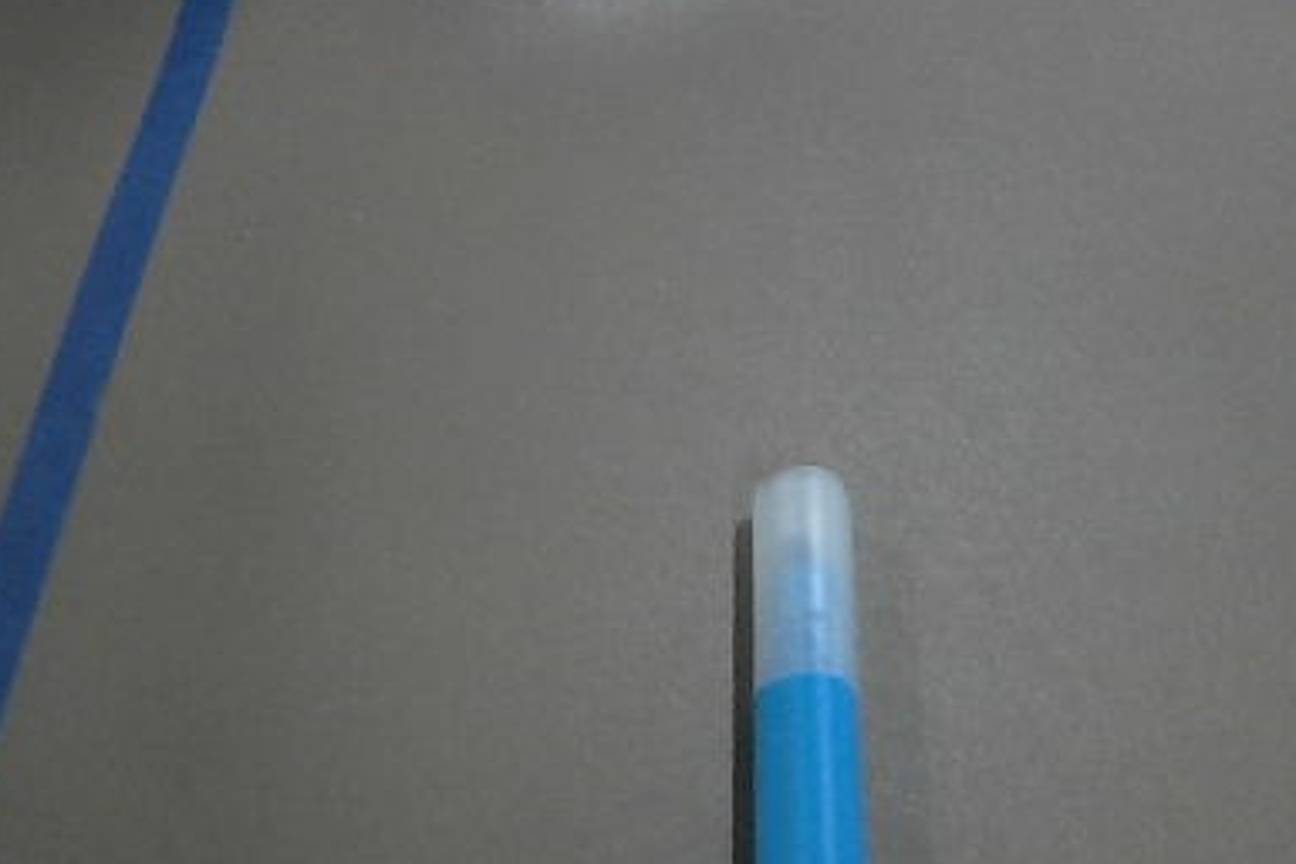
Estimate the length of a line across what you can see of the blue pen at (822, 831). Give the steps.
Physical span ~ 1.5 cm
Opposite edges: (758, 832), (862, 831)
Span in pixels = sqrt((862 - 758)**2 + (832 - 831)**2) = 104 px
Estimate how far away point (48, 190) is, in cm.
28.4
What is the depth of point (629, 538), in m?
0.251
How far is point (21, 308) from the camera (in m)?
0.268
